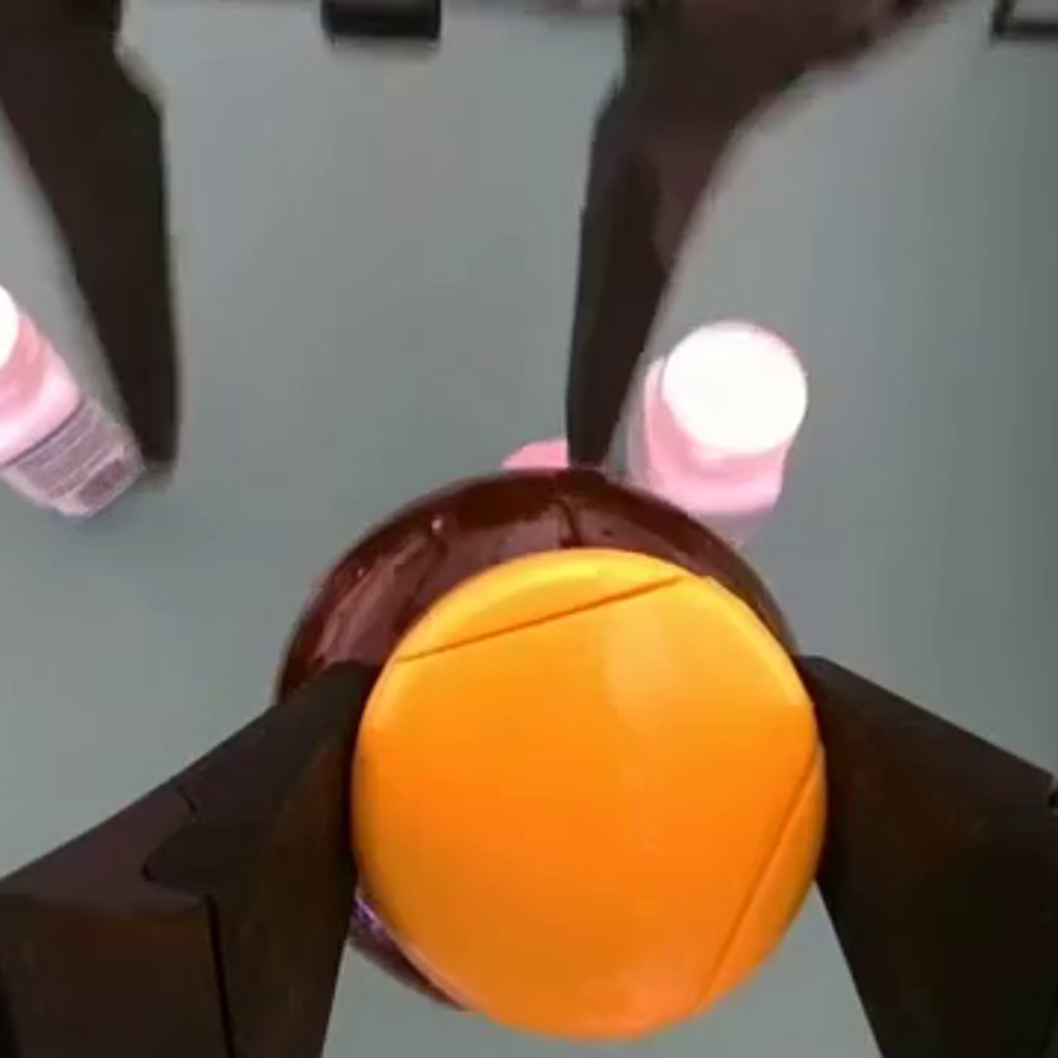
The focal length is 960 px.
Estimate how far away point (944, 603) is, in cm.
31.7
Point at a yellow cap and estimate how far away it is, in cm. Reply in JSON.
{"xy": [586, 792], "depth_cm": 8.4}
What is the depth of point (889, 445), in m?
0.335
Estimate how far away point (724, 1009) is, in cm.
27.9
